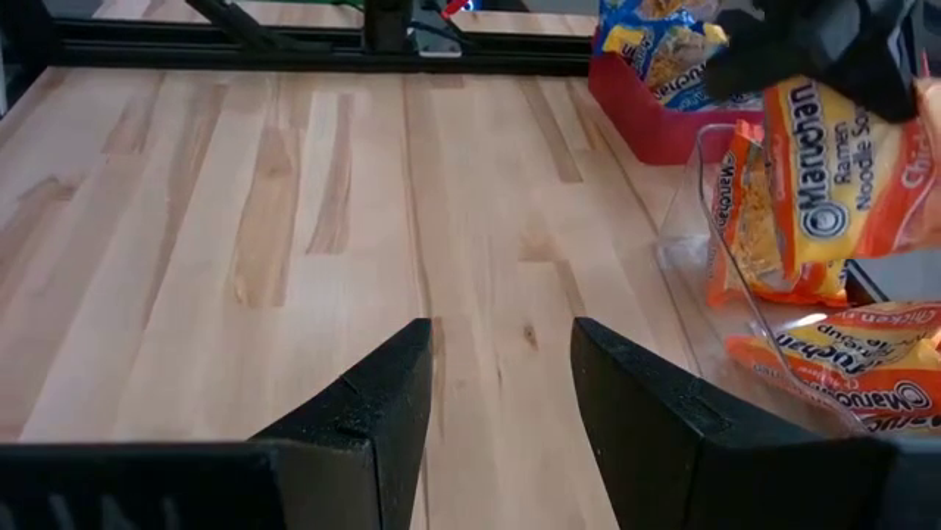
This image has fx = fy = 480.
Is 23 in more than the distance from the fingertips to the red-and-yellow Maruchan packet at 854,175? yes
